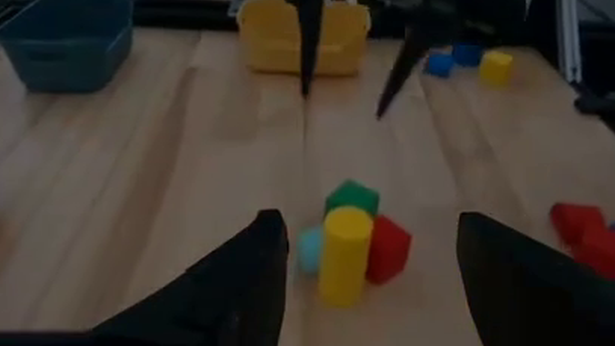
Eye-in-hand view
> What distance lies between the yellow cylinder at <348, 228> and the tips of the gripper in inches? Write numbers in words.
Seven inches
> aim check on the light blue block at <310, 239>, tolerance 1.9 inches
No
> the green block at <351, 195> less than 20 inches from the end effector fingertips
Yes
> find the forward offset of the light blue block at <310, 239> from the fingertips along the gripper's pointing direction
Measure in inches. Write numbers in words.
Eight inches
